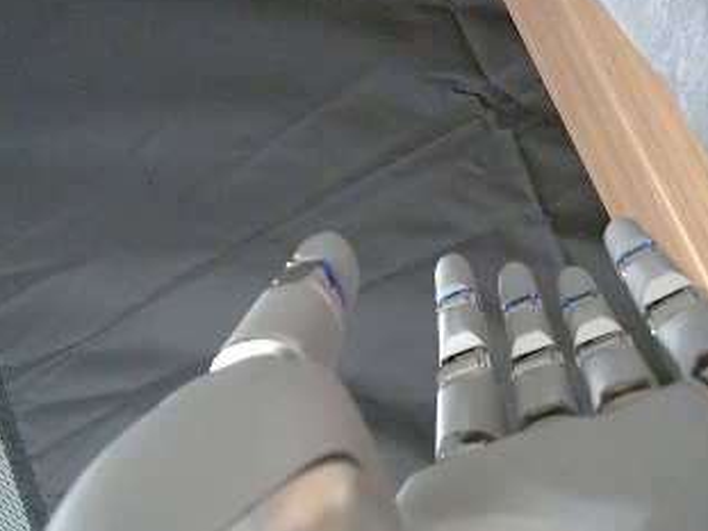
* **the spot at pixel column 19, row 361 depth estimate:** 78.2 centimetres.
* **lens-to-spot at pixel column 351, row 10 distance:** 60.4 centimetres.
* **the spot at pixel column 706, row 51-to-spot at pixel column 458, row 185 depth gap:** 42.3 centimetres.
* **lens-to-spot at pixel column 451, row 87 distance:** 54.9 centimetres.
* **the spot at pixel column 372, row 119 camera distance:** 58.7 centimetres.
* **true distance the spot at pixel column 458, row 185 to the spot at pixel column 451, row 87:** 9.8 centimetres.
